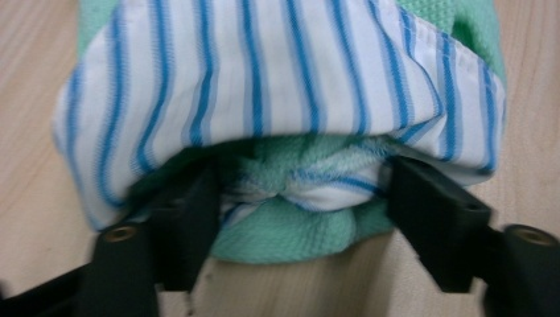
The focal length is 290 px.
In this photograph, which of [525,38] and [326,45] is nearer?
[326,45]

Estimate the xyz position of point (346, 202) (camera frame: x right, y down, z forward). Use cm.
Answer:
(2.0, 1.3, 8.6)

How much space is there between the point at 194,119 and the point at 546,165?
0.136 meters

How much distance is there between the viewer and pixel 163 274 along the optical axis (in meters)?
0.065

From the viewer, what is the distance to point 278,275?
10.4cm

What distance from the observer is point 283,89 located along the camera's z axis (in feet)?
0.233

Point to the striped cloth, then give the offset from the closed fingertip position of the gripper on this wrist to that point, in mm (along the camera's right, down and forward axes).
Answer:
(278, 86), offset (-10, -25, -42)

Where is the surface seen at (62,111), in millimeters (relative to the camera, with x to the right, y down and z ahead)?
(-56, -12, 73)

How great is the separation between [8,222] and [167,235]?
0.090 metres

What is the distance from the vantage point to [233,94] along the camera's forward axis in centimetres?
7.1

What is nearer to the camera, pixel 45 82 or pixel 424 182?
pixel 424 182

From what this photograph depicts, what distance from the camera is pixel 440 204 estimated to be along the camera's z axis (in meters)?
0.067

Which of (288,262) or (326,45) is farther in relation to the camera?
(288,262)

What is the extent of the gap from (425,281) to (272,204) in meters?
0.064

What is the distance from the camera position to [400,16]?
0.078m

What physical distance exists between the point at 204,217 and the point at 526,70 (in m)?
0.147

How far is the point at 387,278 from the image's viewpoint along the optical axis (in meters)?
0.104

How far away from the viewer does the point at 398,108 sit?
0.072 metres
